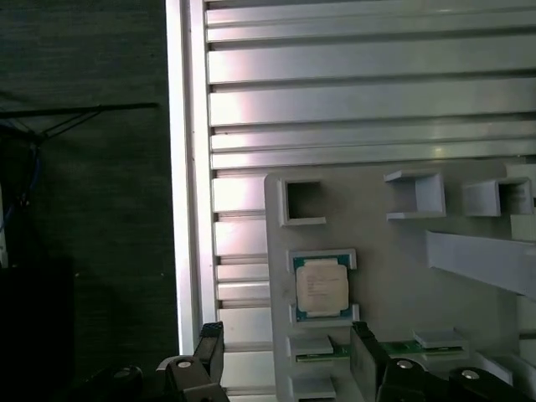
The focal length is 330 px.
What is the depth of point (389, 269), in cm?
29.4
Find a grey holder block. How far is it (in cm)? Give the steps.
Location: (507, 196)
Opposite edges: (496, 179), (499, 215)
Apparent size = sqrt((499 - 496)**2 + (215 - 179)**2) = 36 px
Physical size ~ 2.8 cm
Distance = focal length * physical size / apparent size = 330 * 2.8 / 36 = 25.7 cm
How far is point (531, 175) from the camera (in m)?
0.299
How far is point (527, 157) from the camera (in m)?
0.301
